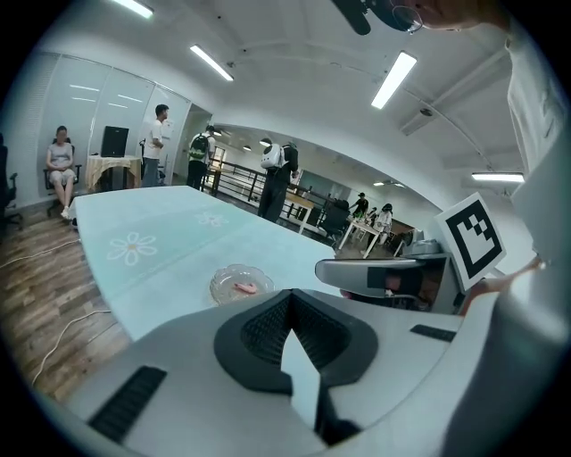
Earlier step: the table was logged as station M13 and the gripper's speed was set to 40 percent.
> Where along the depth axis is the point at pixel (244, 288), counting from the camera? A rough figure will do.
approximately 0.3 meters
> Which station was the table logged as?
Station M13
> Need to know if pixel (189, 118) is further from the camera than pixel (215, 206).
yes
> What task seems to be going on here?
Probably picking up the small pink item
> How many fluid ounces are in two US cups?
Two US cups hold 16 US fluid ounces.
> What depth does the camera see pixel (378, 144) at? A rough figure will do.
approximately 2.4 meters
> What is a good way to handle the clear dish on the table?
Gently by the rim, keeping it level
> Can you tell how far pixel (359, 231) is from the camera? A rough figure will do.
approximately 4.5 meters
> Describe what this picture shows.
A gripper is held over a table with a pale blue-green cloth and a clear dish holding something small and pink, while several people sit or stand around a large room behind it.
